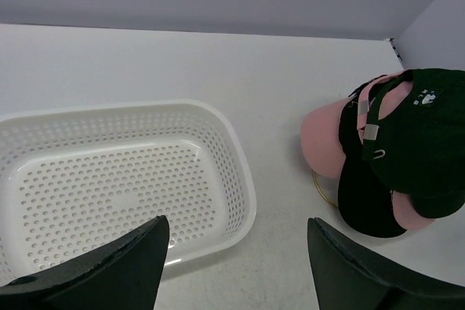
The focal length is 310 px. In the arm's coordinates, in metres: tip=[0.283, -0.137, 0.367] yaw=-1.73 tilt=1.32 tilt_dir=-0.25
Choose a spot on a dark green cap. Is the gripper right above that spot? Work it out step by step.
Dark green cap: pixel (434, 148)
Spot straight below the gripper: (168, 290)
Error right in the picture: about 0.280 m
Error up in the picture: about 0.155 m
Picture right, in the arm's axes = (cos(yaw), sin(yaw)) = (cos(-1.73), sin(-1.73)) = (-0.159, -0.987)
Picture up, in the arm's axes = (-sin(yaw), cos(yaw)) = (0.987, -0.159)
Move = error right * picture right + error up * picture up = 0.280 * (-0.159, -0.987) + 0.155 * (0.987, -0.159) = (0.108, -0.301) m
Goal = tip + move = (0.283, -0.137) + (0.108, -0.301) = (0.391, -0.438) m
Distance to move = sqrt(0.108^2 + (-0.301)^2) = 0.320 m
Lined up (within 0.02 m)? 0.320 >= 0.02, so no
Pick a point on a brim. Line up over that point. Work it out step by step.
Brim: pixel (323, 152)
Spot straight below the gripper: (168, 290)
Error right in the picture: about 0.219 m
Error up in the picture: about 0.221 m
Picture right, in the arm's axes = (cos(yaw), sin(yaw)) = (cos(-1.73), sin(-1.73)) = (-0.159, -0.987)
Picture up, in the arm's axes = (-sin(yaw), cos(yaw)) = (0.987, -0.159)
Move = error right * picture right + error up * picture up = 0.219 * (-0.159, -0.987) + 0.221 * (0.987, -0.159) = (0.183, -0.251) m
Goal = tip + move = (0.283, -0.137) + (0.183, -0.251) = (0.466, -0.388) m
Distance to move = sqrt(0.183^2 + (-0.251)^2) = 0.311 m
Lined up already (within 0.02 m)? 0.311 >= 0.02, so no
